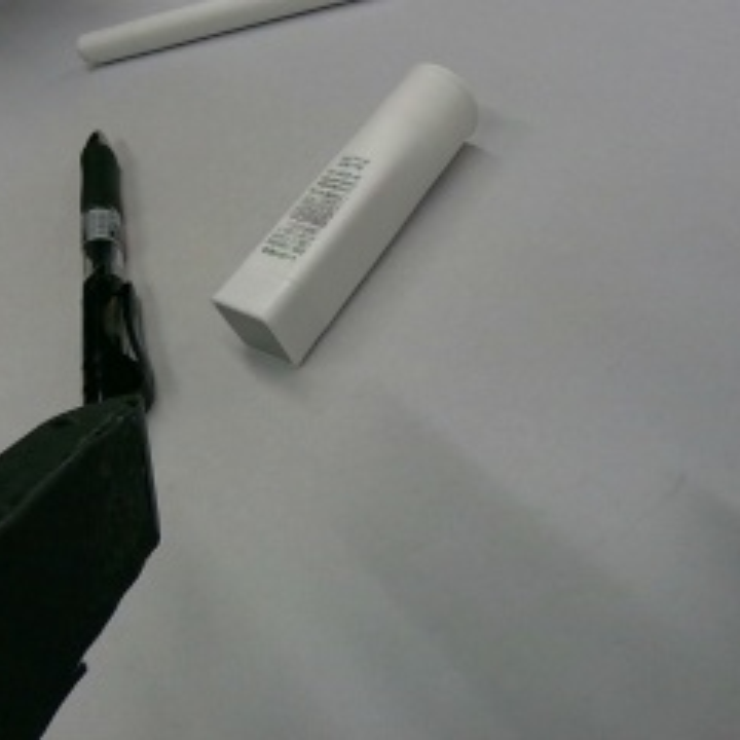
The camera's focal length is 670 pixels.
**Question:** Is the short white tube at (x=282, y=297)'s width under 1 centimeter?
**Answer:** no

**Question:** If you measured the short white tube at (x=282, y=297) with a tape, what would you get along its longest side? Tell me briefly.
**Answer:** Roughly 9.0 centimeters.

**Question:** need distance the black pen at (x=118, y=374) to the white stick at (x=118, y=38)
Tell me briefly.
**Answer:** Roughly 19.4 centimeters.

